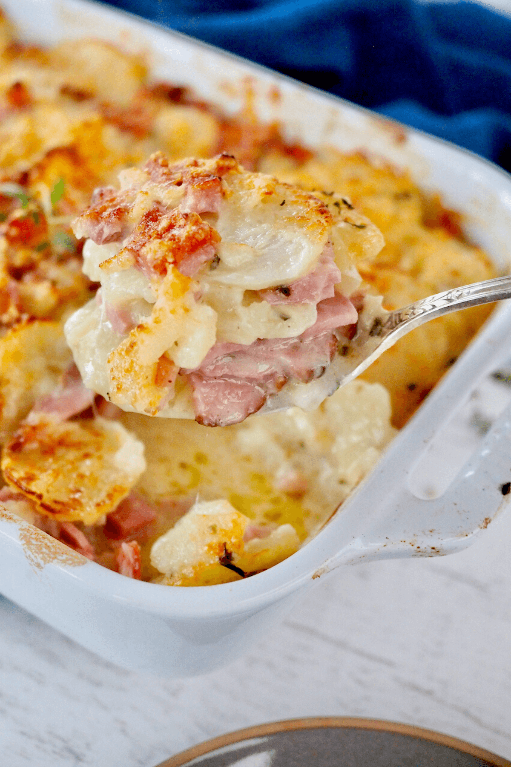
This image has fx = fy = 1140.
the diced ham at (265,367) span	5.2 centimetres.
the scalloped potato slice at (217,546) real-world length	4.2 centimetres.
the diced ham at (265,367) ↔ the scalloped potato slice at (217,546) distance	5.2 centimetres.
